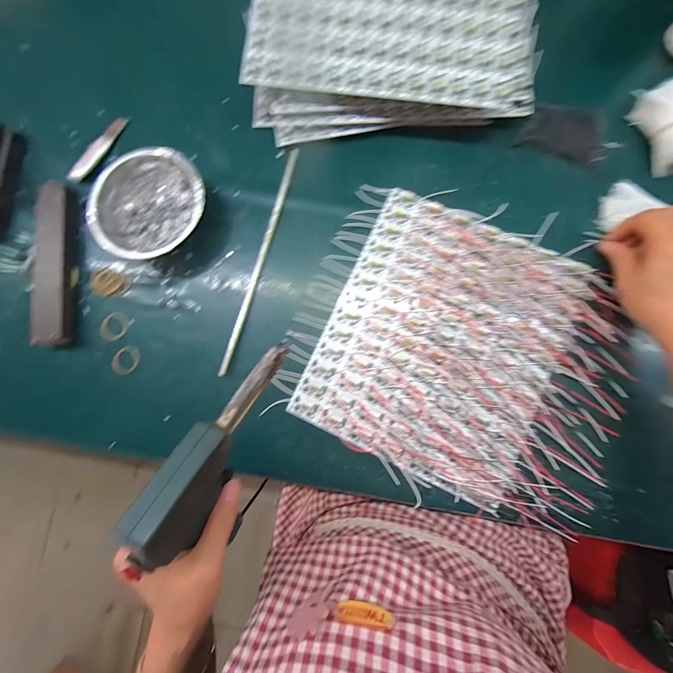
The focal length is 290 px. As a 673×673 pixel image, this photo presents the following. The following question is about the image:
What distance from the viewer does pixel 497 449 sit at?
11.88 inches

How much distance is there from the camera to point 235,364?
0.339m

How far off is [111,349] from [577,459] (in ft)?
1.751

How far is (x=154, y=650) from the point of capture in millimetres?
224

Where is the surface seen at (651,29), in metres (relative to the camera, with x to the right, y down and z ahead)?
(0.383, -0.373, 0.351)

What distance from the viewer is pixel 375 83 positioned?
0.308 meters

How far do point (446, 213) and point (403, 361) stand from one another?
0.598ft

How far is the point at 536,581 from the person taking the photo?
33.4cm

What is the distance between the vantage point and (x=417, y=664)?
179mm

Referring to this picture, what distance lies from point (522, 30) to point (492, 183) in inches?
5.76

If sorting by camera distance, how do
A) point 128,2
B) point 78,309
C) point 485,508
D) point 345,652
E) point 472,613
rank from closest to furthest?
point 345,652, point 472,613, point 485,508, point 78,309, point 128,2

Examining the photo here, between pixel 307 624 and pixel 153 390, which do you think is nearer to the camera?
pixel 307 624

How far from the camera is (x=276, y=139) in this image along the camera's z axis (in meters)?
0.350

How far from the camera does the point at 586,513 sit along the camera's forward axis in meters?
0.294

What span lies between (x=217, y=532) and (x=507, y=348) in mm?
324

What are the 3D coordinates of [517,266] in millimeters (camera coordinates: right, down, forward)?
(202, -78, 322)

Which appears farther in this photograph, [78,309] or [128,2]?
[128,2]

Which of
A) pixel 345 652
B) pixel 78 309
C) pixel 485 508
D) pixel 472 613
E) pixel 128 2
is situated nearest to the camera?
pixel 345 652

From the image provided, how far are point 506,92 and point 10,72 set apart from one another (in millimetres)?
1443

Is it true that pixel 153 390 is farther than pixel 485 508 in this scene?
Yes

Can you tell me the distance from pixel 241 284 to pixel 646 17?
23.19 inches

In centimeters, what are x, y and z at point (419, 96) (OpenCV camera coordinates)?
(8.9, -25.6, 30.9)

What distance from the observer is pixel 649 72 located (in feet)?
1.182
